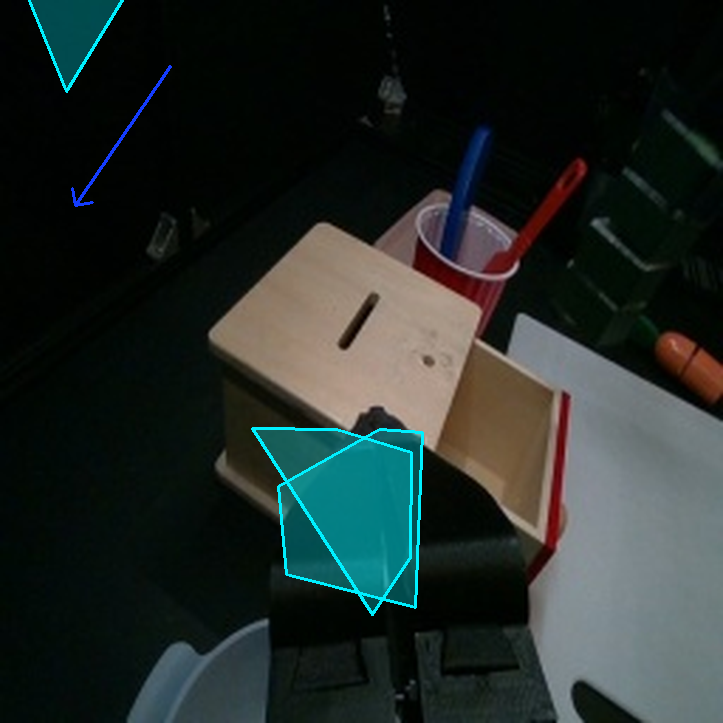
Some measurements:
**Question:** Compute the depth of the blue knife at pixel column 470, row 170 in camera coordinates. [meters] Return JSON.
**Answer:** {"value_m": 0.360}

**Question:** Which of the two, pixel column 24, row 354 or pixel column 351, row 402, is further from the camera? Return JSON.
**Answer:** {"value": "pixel column 24, row 354"}

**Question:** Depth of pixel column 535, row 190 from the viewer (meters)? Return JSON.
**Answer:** {"value_m": 0.701}

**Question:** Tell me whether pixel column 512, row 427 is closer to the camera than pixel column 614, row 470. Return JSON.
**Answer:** {"value": true}

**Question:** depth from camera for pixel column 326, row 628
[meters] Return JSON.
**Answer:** {"value_m": 0.065}

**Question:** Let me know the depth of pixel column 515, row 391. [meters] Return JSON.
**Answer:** {"value_m": 0.291}

